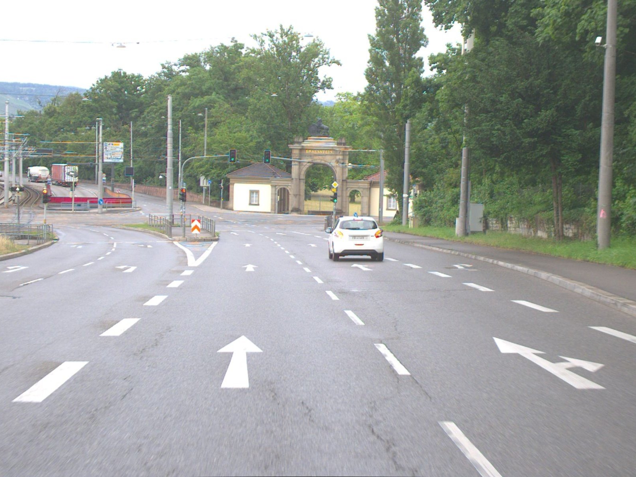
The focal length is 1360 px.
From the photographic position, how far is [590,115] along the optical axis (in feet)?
163

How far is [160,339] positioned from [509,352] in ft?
14.3

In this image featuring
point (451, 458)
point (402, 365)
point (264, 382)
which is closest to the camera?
point (451, 458)

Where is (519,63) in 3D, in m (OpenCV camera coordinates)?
(7.44, -6.40, 50.35)

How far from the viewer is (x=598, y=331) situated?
19.2 m

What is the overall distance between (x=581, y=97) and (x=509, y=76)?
2734 mm

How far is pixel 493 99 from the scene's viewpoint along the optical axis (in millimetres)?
52033

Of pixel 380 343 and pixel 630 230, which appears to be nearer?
pixel 380 343

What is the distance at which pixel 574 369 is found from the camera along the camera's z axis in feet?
46.8

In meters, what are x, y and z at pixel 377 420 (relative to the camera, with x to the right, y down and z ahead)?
(0.45, 1.39, 10.45)

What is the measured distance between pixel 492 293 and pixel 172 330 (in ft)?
36.8

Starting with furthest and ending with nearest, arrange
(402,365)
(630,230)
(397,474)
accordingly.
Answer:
1. (630,230)
2. (402,365)
3. (397,474)

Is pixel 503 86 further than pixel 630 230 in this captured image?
Yes

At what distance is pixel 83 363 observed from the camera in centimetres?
1452

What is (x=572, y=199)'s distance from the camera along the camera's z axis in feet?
168

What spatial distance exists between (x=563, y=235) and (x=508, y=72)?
883 centimetres

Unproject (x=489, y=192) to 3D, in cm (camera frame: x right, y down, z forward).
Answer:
(988, -262, 7843)

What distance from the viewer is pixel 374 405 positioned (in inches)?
445

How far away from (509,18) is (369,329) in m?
46.5

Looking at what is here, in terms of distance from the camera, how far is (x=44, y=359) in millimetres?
14777

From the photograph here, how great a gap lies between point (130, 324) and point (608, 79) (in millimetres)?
33810

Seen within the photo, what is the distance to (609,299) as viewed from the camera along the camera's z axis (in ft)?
80.3
